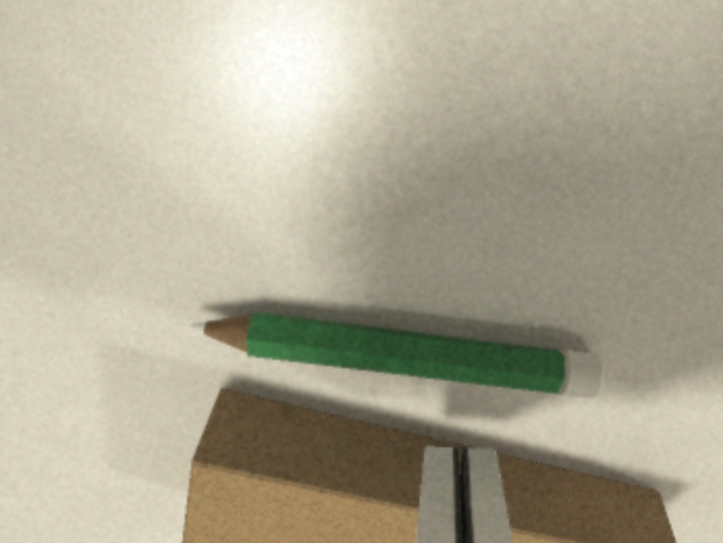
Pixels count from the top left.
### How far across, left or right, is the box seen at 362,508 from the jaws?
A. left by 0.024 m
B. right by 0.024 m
A.

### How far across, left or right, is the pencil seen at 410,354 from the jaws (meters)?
left by 0.012 m

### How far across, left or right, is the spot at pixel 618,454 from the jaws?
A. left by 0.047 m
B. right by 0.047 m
B.

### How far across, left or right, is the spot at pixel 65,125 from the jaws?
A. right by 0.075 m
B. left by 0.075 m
B.

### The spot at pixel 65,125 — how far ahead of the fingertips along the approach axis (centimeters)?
0.9 cm

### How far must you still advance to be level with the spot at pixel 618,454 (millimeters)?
17 mm

